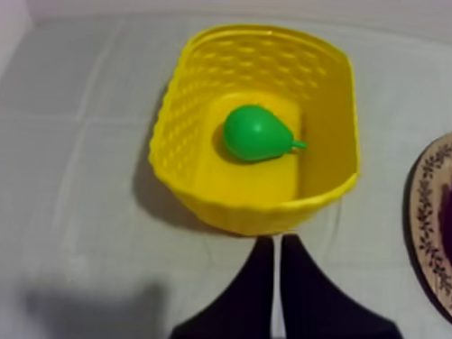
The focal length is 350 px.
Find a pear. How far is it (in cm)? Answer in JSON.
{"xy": [257, 133], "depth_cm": 39.2}
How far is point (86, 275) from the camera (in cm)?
34.3
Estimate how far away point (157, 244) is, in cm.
37.3
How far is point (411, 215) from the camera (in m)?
0.41
